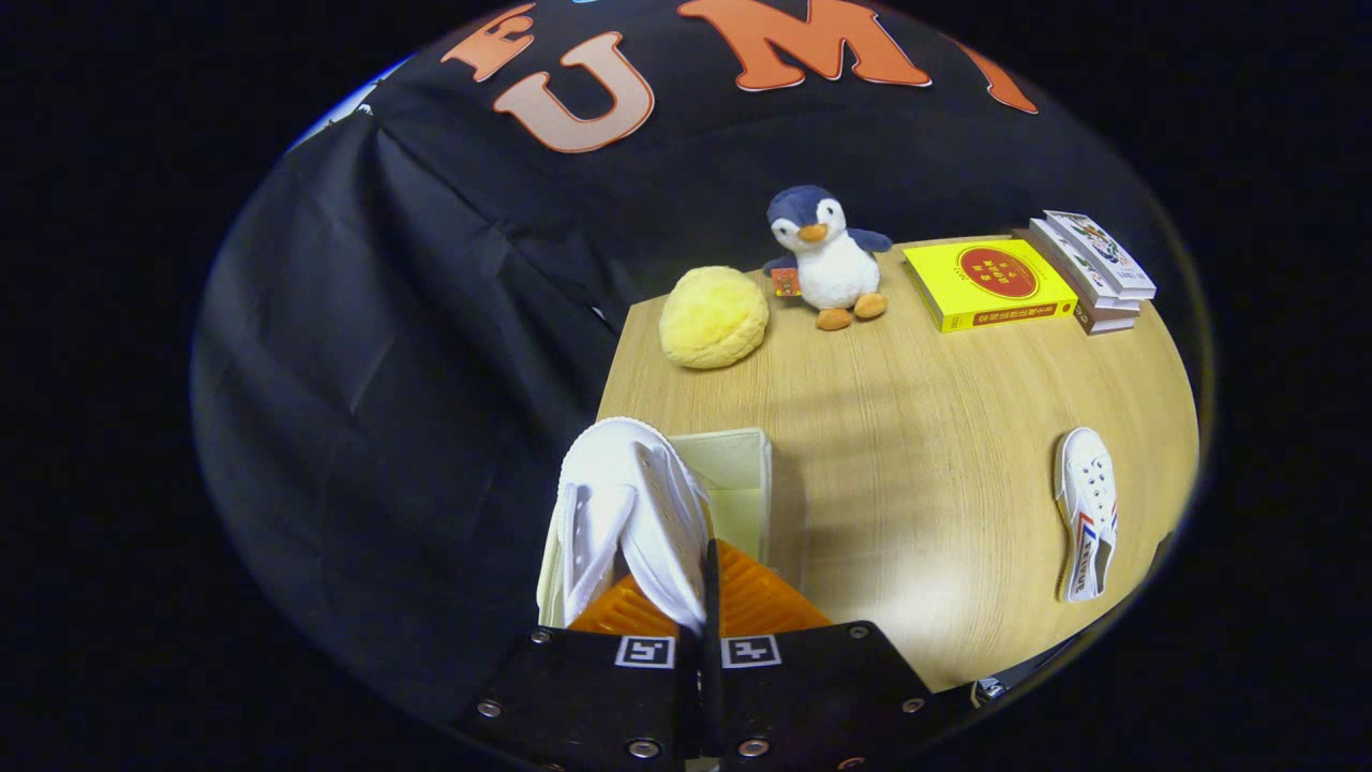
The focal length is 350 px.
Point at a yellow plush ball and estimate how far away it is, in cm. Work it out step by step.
Location: (713, 316)
Edges: (660, 318), (769, 318)
Span in pixels = 769 − 660 = 109 px
Actual span ≈ 14.9 cm
Depth = focal length × actual span / span in pixels = 350 × 14.9 / 109 = 47.8 cm
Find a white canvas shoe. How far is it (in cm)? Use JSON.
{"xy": [627, 515], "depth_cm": 12.1}
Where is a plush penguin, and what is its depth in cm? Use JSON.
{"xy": [825, 258], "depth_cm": 40.6}
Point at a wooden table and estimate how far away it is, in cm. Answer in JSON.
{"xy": [922, 450], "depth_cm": 33.1}
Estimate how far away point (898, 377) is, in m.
0.391
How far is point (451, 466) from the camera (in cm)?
67.0
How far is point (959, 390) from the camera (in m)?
0.342
